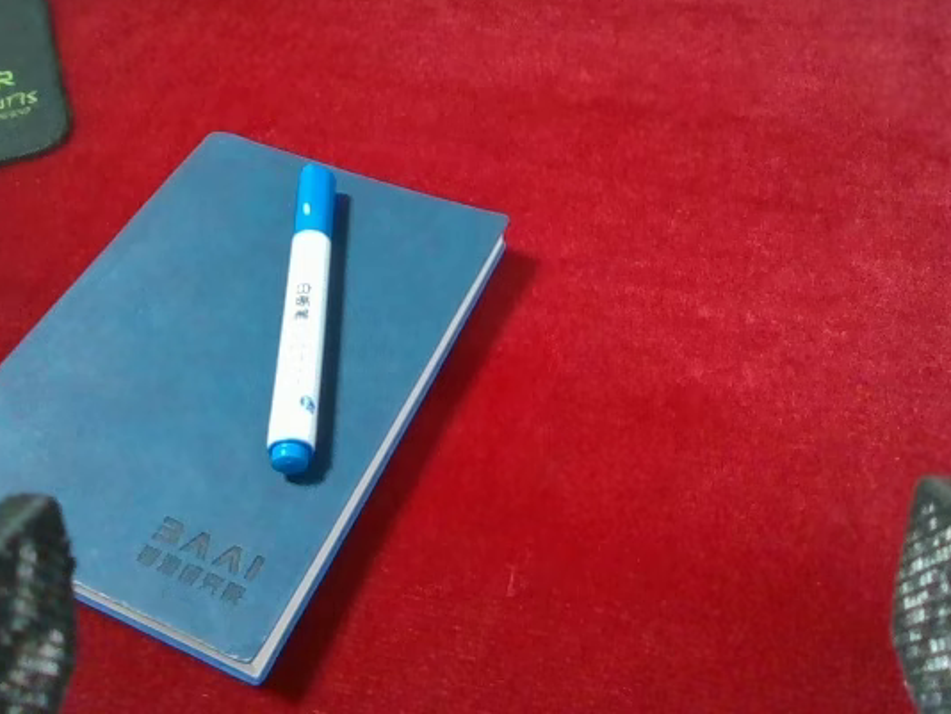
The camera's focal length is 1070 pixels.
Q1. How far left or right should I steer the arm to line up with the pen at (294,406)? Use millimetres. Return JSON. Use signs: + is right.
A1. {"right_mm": -57}

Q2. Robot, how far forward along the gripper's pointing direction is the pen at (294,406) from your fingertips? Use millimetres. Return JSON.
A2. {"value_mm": 240}

